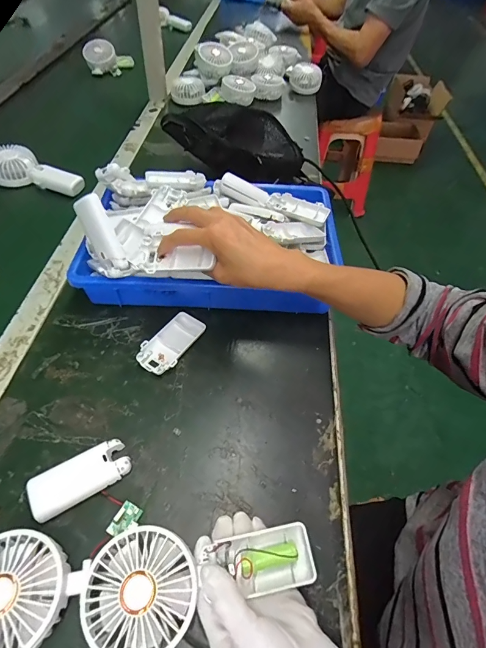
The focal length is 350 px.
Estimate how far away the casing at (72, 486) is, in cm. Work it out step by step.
Opposite edges: (30, 511), (129, 457)
Actual size ≈ 11.3 cm
Size in pixels = √((129 − 30)² + (511 − 457)²) = 113 px
Distance = focal length × actual size ÷ size in pixels = 350 × 11.3 ÷ 113 = 35.0 cm
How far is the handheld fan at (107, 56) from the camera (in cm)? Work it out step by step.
Opposite edges: (83, 57), (132, 57)
Actual size ≈ 15.0 cm
Size in pixels = 132 − 83 = 49 px
Distance = focal length × actual size ÷ size in pixels = 350 × 15.0 ÷ 49 = 107.1 cm
